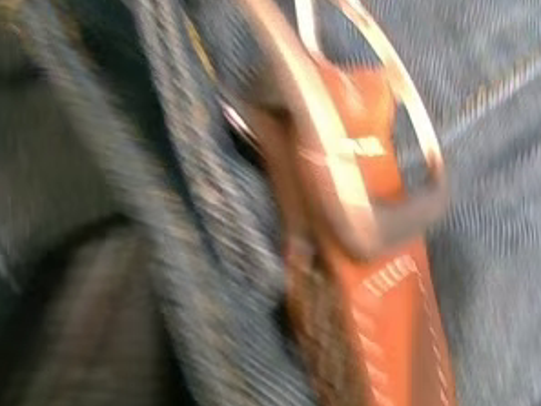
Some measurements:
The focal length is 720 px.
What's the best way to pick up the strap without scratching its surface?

Grip it gently, avoiding sharp edges.

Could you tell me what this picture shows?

It's a blurry close-up of an orange-brown strap with pale stitching and a shiny metal loop, lying against blue denim.

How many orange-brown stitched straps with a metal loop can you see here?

There is one.

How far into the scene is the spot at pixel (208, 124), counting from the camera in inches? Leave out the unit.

3

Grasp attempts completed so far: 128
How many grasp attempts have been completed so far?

128 grasp attempts

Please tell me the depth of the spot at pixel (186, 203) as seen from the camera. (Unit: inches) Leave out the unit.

3

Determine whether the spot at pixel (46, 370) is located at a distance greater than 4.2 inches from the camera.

no

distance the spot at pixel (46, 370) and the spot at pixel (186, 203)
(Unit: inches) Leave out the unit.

1

